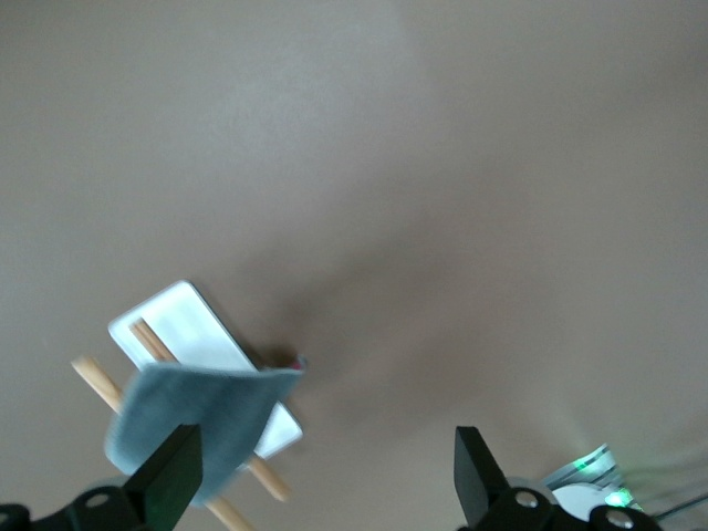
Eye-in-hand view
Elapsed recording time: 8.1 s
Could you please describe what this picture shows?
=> A blue-grey cloth hangs over light wooden rods beside a white rounded rectangular object on a plain greyish-beige surface, with black gripper fingers at the bottom and a device with green lights at the lower right.
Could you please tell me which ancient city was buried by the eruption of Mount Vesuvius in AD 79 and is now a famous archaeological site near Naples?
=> The city was Pompeii.
which one is more distant the surface at x=210, y=162 or the towel at x=188, y=415
=> surface at x=210, y=162
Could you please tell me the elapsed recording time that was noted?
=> The elapsed recording time is 8.1 s.
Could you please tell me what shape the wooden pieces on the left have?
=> They are long, thin rods.
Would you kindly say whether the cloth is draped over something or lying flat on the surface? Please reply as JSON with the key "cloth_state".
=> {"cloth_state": "draped over something"}
